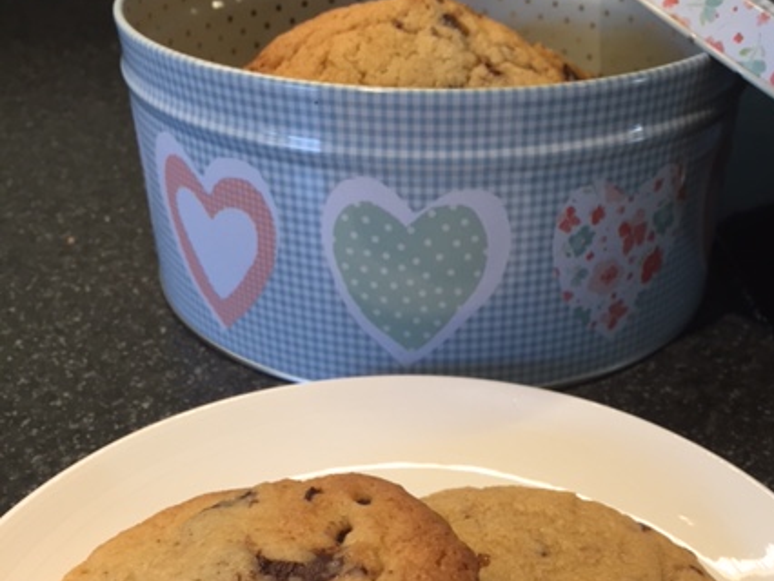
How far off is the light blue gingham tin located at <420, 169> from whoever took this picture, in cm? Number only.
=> 41.4
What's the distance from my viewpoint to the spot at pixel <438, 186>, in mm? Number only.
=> 417
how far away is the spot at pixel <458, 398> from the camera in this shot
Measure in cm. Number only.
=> 44.1
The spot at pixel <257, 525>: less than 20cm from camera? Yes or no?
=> No
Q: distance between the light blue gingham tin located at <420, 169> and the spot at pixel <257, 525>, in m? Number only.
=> 0.106
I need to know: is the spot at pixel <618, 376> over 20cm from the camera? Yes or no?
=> Yes
